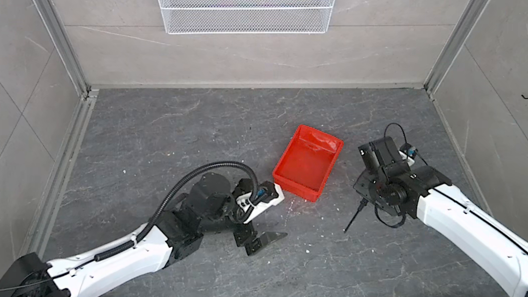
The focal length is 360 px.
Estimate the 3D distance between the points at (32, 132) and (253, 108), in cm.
64.0
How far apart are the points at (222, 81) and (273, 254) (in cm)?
61.1
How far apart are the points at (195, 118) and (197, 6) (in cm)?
37.6
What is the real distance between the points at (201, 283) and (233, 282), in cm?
7.3
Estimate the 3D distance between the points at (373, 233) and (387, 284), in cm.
11.8
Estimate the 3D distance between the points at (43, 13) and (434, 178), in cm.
103.9
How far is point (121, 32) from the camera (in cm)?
110.7
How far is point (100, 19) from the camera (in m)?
1.072
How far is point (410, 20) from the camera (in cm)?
107.8
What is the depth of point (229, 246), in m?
0.888
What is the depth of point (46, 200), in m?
1.022
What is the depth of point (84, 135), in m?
1.113
